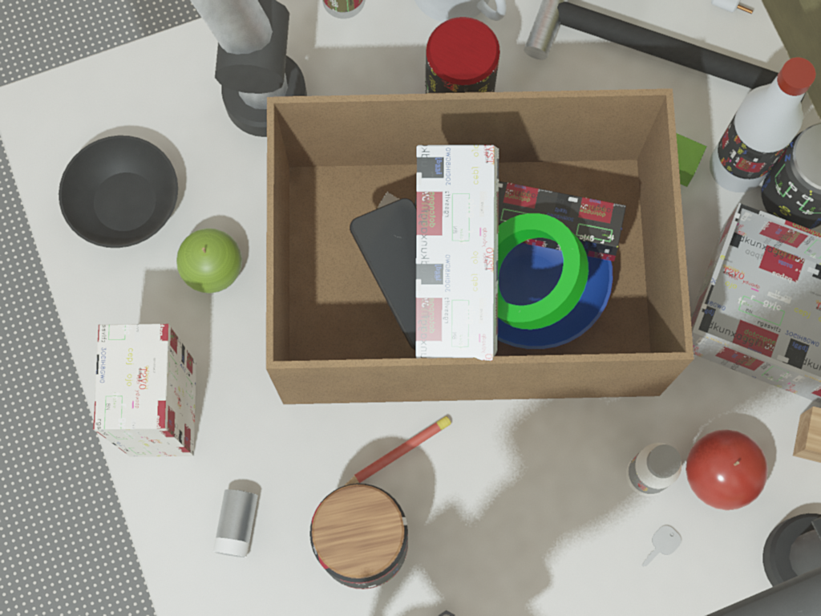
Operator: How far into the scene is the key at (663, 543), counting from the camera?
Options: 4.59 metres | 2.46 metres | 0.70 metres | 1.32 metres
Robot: 1.32 metres
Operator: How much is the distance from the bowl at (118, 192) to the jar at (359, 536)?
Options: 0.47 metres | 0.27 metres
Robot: 0.47 metres
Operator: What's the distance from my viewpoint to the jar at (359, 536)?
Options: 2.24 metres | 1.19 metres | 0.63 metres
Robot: 1.19 metres
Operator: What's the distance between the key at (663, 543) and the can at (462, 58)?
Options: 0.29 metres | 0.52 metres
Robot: 0.52 metres
